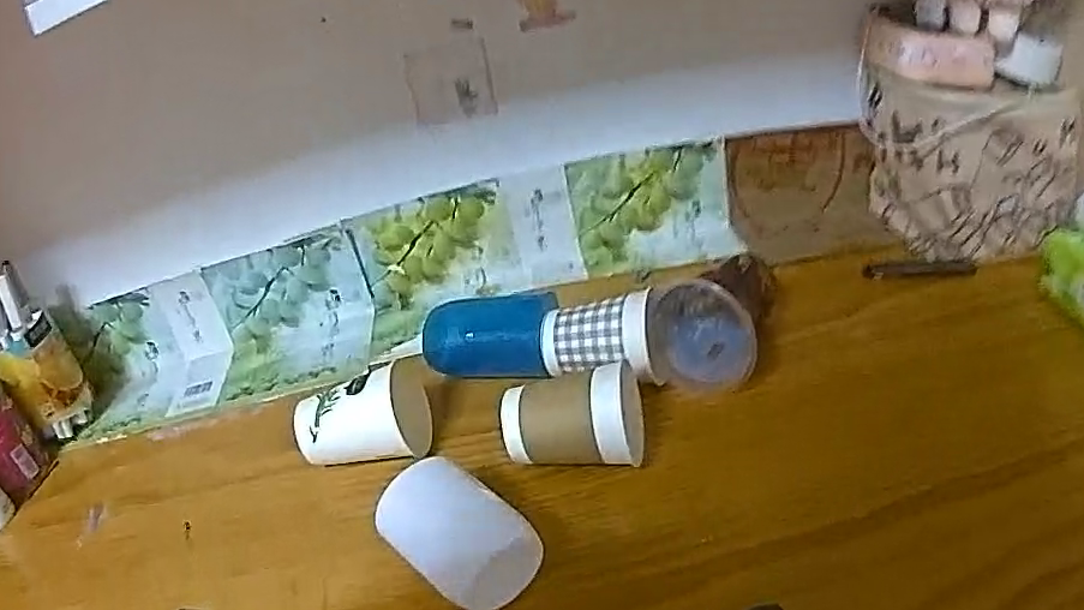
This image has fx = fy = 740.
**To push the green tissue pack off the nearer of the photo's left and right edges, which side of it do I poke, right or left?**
Left

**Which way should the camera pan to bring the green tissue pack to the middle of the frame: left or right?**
Right

